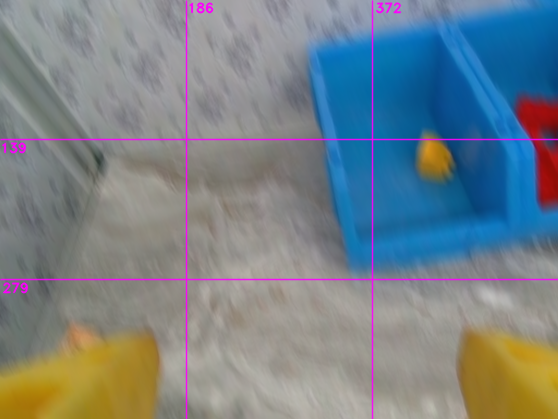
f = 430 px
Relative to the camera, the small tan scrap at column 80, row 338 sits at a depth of 42.4 centimeters.
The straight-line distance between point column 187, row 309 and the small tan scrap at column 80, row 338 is 10.5 centimeters.
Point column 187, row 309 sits 43.6 centimeters from the camera.
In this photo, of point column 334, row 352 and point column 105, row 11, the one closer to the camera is point column 334, row 352.
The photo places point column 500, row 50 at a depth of 46.5 centimeters.
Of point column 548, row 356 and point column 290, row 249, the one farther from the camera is point column 290, row 249.
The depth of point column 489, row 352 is 7.7 centimeters.
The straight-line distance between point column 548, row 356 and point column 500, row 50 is 48.8 centimeters.
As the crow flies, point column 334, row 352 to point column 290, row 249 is 11.7 centimeters.
